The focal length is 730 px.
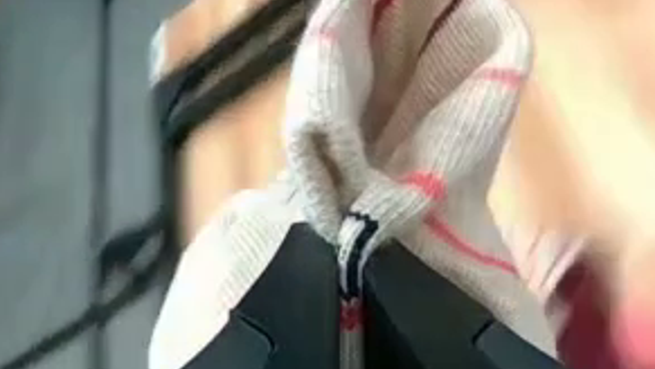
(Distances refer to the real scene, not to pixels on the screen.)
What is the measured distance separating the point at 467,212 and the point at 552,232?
1.152 feet

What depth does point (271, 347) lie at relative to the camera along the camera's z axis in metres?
0.07

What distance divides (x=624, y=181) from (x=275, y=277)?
38.8 centimetres

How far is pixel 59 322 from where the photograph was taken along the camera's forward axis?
95.06 inches

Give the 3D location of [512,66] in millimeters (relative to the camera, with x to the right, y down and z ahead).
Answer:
(29, -19, 116)

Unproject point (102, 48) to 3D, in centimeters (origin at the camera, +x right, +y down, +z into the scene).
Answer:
(-93.6, -56.5, 292.9)

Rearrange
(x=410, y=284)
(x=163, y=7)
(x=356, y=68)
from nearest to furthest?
1. (x=410, y=284)
2. (x=356, y=68)
3. (x=163, y=7)

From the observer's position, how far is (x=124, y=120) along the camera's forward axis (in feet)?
8.52

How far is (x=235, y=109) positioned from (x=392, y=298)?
635 mm

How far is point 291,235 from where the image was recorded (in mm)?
101

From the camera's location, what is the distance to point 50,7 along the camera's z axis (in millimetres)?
3481

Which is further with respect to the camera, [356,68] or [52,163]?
[52,163]

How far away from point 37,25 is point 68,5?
0.32 m

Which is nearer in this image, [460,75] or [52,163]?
[460,75]

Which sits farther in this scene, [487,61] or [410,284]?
[487,61]

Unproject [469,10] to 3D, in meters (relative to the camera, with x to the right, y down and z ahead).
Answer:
(0.023, -0.029, 0.119)

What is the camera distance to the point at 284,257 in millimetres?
92

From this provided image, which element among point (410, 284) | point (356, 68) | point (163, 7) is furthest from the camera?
point (163, 7)

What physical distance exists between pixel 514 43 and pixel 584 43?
0.39 m

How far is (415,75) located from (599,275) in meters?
0.34

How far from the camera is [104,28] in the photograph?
299.9 centimetres

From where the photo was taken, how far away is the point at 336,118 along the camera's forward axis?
103mm

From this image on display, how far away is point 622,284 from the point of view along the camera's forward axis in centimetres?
41.3
